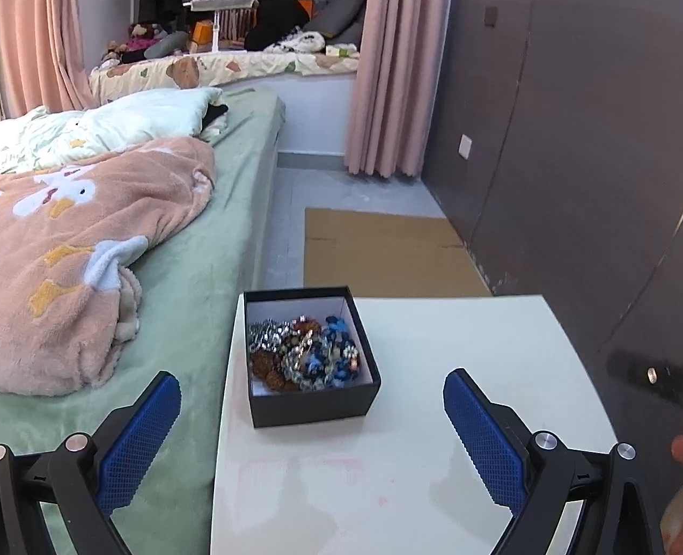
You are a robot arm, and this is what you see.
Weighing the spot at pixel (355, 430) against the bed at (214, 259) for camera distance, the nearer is the spot at pixel (355, 430).
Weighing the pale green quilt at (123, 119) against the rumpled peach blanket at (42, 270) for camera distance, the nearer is the rumpled peach blanket.
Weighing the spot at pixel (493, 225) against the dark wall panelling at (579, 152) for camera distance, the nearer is the dark wall panelling at (579, 152).
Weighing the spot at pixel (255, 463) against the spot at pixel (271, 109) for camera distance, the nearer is the spot at pixel (255, 463).
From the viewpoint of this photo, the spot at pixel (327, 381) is 264 millimetres away.
